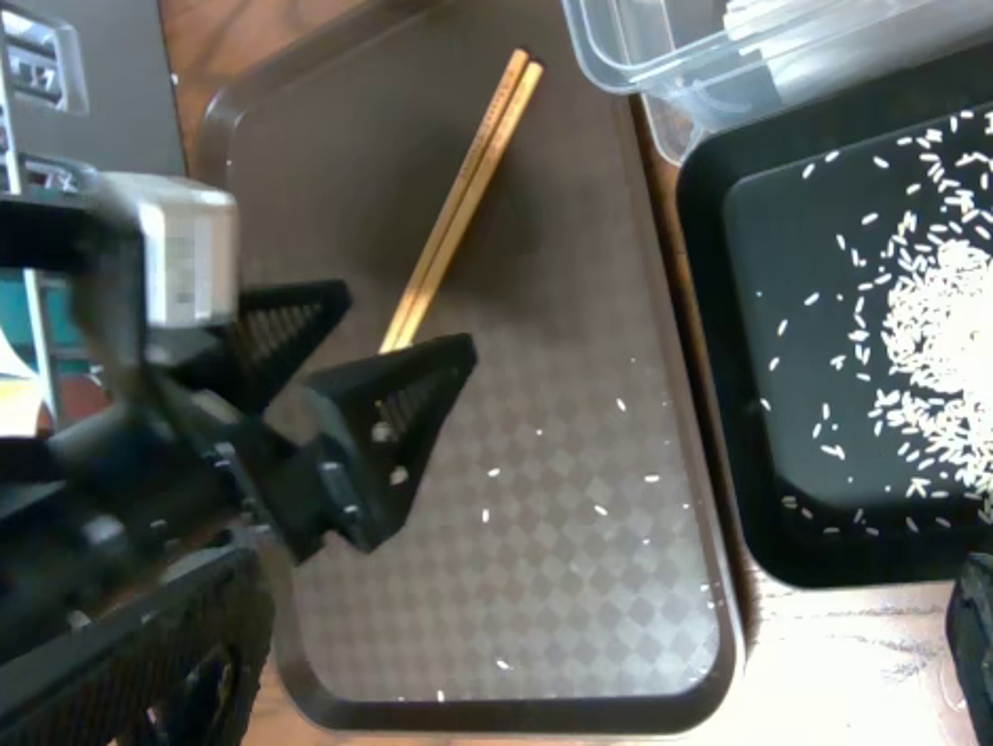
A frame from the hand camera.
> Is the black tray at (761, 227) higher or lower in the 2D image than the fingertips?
In the 2D image, the black tray at (761, 227) appears higher than the fingertips.
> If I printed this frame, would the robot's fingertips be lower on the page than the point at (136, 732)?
No.
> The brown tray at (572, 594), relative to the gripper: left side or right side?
Left, I think.
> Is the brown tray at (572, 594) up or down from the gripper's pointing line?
It's down in the gripper's frame.
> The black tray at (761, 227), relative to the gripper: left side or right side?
Right, I think.
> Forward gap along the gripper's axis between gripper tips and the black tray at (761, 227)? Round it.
About 24 centimeters.
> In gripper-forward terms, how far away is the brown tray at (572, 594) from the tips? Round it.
Estimated 20 centimeters.
